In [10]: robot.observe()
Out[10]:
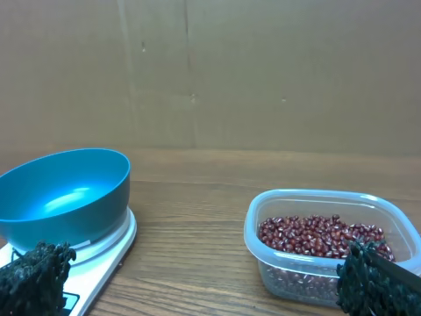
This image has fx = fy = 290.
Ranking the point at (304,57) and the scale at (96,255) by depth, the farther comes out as the point at (304,57).
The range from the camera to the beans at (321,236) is 300 millimeters.
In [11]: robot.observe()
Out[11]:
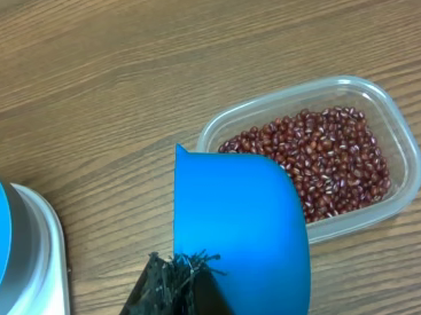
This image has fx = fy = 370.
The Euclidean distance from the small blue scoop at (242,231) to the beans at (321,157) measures 220 millimeters.
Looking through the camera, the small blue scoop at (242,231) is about 102 millimeters away.
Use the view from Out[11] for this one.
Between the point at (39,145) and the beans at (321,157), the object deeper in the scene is the point at (39,145).
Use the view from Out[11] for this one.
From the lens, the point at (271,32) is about 405 millimeters away.
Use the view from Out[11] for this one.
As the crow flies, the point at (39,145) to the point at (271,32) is 283 millimeters.
